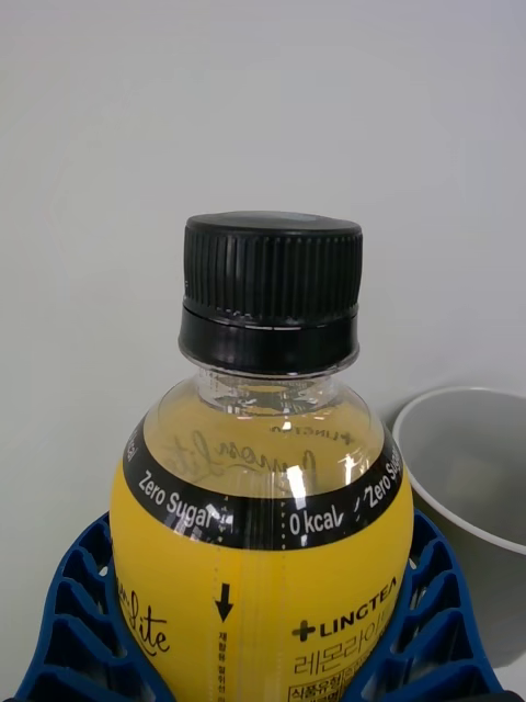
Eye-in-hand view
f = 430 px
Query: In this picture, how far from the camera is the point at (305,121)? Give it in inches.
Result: The distance from the camera to the point at (305,121) is 11 in.
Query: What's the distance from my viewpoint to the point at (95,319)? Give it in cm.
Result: Measured from the camera, the point at (95,319) is 28 cm away.
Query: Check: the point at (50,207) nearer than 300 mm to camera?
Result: Yes.
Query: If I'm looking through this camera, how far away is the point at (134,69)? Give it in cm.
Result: Relative to the camera, the point at (134,69) sits at a depth of 24 cm.
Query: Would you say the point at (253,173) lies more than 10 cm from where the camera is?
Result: Yes.
